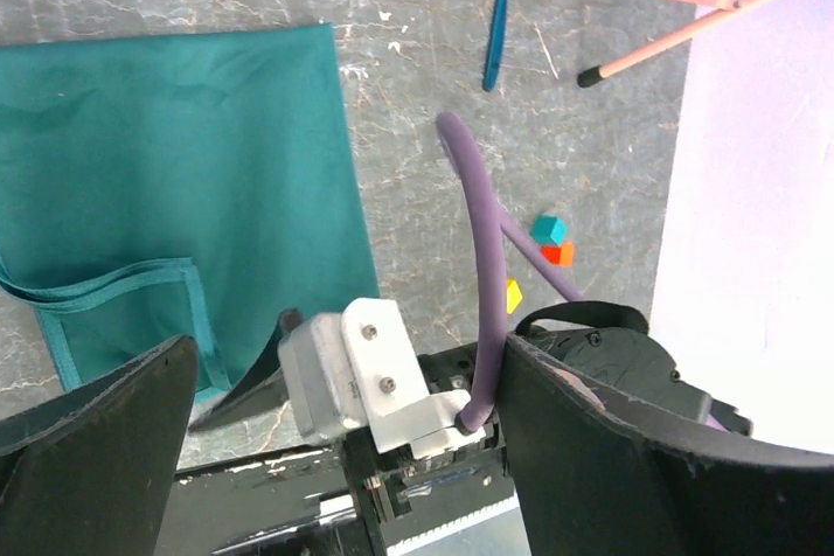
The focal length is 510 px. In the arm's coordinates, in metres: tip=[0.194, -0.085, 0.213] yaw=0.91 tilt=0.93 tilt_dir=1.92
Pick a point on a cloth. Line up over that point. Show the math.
Cloth: at (147, 158)
Going straight down, the gripper lands at: (149, 272)
Offset right in the image ≈ 0.002 m
Offset up in the image ≈ 0.070 m
Image right, in the arm's axes = (cos(yaw), sin(yaw)) = (cos(0.91), sin(0.91)) = (0.614, 0.790)
Image up, in the arm's axes = (-sin(yaw), cos(yaw)) = (-0.790, 0.614)
Move = offset right × image right + offset up × image up = 0.002 × (0.614, 0.790) + 0.070 × (-0.790, 0.614) = (-0.054, 0.045) m
Target = tip + move = (0.194, -0.085) + (-0.054, 0.045) = (0.140, -0.040) m
Distance to move = √((-0.054)² + 0.045²) = 0.070 m
Lined up to begin with (within 0.02 m)? 0.070 ≥ 0.02, so no
